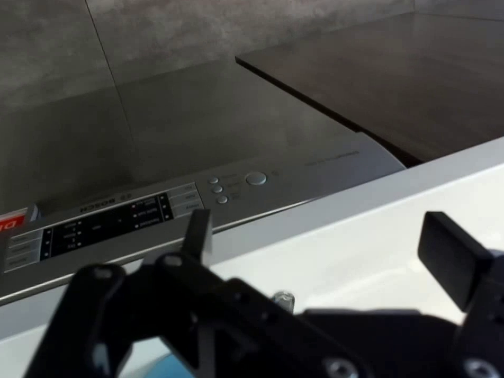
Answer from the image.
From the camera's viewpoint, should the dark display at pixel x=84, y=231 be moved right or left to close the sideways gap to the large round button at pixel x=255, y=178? Right.
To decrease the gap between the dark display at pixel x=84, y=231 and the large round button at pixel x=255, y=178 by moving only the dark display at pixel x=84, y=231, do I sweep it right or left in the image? Right.
